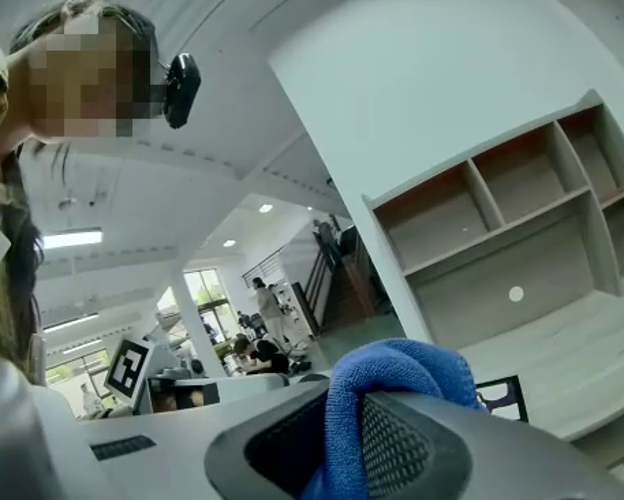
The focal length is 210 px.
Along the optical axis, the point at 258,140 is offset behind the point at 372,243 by one hundred forty-five centimetres.
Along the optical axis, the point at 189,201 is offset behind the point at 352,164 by one hundred seventy-six centimetres.
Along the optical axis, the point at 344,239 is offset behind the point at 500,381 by four hundred thirty-eight centimetres.
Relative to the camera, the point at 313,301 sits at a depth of four hundred thirty centimetres.
